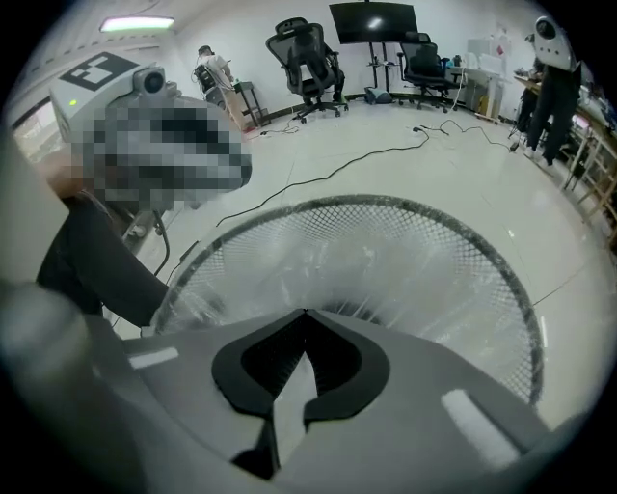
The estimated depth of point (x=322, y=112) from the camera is 1.644 m.
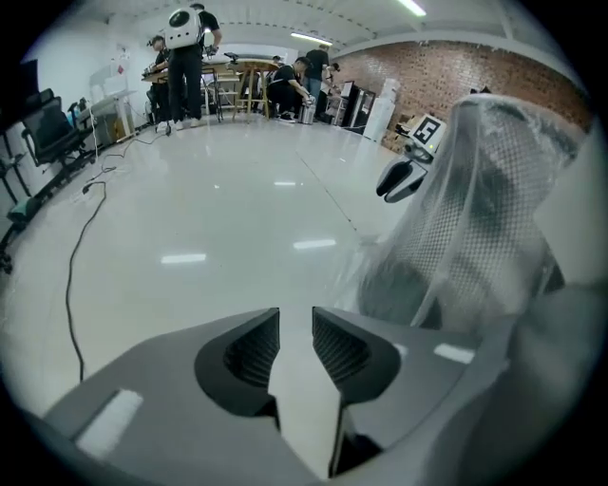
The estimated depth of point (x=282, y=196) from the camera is 0.375 m.
